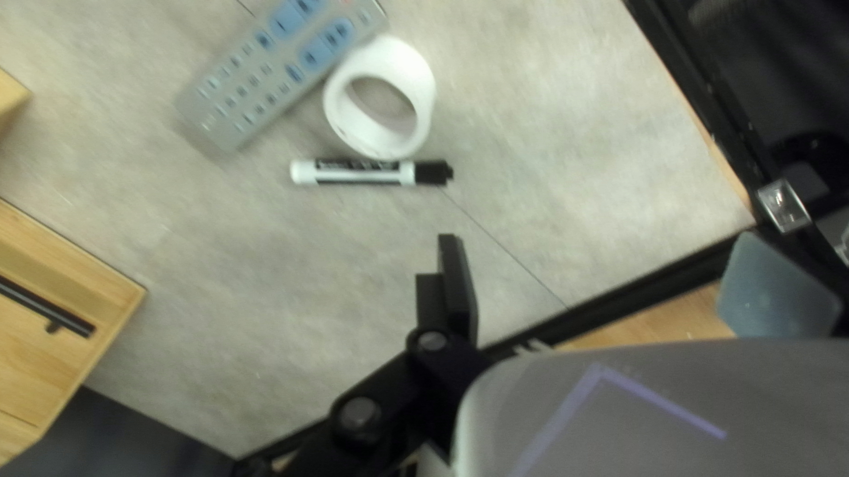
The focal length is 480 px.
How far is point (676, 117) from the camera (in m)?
0.309
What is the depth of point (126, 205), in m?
0.426
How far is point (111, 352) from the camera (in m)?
0.618
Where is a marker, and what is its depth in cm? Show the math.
Location: (371, 172)
Edges: (290, 171), (452, 173)
Size in the image = sqrt((452 - 290)^2 + (173 - 171)^2) = 162 px
Physical size: about 12.3 cm
Depth = focal length * physical size / size in the image = 480 * 12.3 / 162 = 36.4 cm
